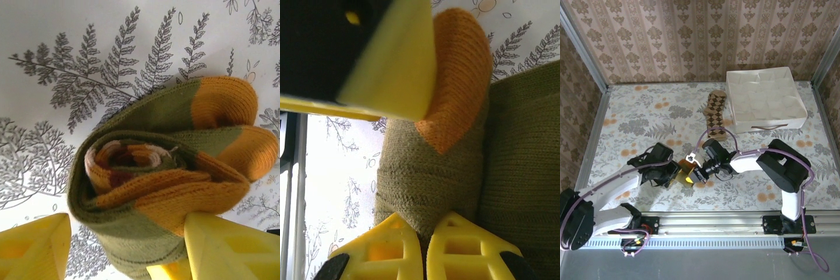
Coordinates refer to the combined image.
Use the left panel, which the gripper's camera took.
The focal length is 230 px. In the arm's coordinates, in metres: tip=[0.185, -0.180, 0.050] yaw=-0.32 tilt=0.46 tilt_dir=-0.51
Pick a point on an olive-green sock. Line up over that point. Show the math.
Olive-green sock: at (168, 152)
Going straight down, the gripper lands at: (128, 223)
Error right in the image ≈ 0.026 m
Error up in the image ≈ 0.021 m
Image right, in the arm's axes = (cos(yaw), sin(yaw)) = (cos(-0.32), sin(-0.32)) = (0.949, -0.315)
Image up, in the arm's axes = (-sin(yaw), cos(yaw)) = (0.315, 0.949)
Move = error right × image right + error up × image up = 0.026 × (0.949, -0.315) + 0.021 × (0.315, 0.949) = (0.031, 0.012) m
Target = tip + move = (0.185, -0.180) + (0.031, 0.012) = (0.216, -0.168) m
Distance to move = √(0.031² + 0.012²) = 0.033 m
Already lined up (within 0.02 m)? 0.033 ≥ 0.02, so no
